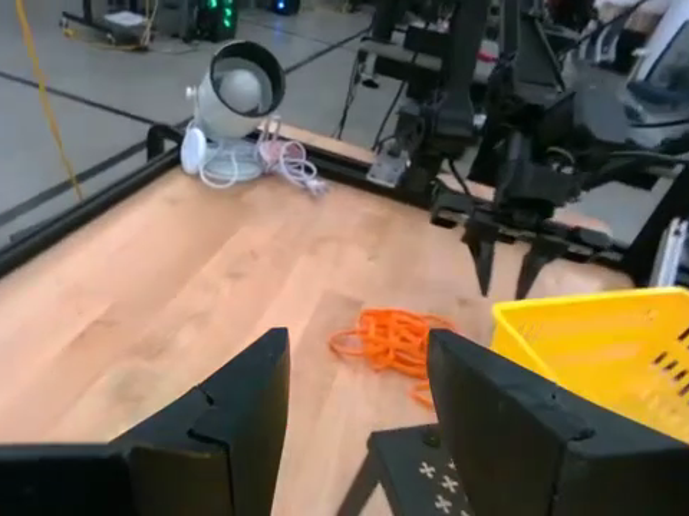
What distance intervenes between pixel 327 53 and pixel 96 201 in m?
4.987

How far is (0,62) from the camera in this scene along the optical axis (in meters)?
3.172

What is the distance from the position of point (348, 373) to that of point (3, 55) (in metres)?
4.126

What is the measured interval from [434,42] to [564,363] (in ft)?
3.338

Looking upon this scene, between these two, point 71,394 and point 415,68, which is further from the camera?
point 415,68

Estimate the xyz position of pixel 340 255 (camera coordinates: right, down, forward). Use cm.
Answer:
(-0.6, -0.3, 61.7)

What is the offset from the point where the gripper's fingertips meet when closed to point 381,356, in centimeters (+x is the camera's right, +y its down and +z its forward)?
(3.2, 7.9, 36.3)

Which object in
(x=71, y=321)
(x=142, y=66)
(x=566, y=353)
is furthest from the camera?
(x=142, y=66)

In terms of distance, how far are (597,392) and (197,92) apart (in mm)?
612

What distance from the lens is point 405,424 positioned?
16.59 inches

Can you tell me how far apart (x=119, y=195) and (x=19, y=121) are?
2.599 metres

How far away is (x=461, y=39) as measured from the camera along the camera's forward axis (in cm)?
65.9

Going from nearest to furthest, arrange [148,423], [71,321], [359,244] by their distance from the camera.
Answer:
[148,423] → [71,321] → [359,244]

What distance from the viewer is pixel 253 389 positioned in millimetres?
72

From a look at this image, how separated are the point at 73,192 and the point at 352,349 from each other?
83.87 inches

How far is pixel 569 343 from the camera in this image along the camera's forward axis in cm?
27.0

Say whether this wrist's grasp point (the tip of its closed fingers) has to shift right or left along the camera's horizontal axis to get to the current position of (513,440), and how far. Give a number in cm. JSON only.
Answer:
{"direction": "right", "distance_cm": 2.2}

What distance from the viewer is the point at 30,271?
18.28 inches

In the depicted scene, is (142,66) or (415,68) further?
(142,66)

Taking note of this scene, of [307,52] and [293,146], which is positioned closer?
[293,146]

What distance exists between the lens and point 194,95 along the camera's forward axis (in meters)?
0.670

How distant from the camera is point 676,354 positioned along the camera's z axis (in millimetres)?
291

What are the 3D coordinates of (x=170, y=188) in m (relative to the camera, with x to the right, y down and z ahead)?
(-0.252, -0.100, 0.657)

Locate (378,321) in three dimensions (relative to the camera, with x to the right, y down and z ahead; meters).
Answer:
(0.035, 0.068, 0.501)

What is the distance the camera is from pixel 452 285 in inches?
24.34

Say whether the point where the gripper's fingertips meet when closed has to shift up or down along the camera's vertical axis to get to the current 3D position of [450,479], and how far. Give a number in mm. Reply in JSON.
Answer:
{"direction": "down", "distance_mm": 82}

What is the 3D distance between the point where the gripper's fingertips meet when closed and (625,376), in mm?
259
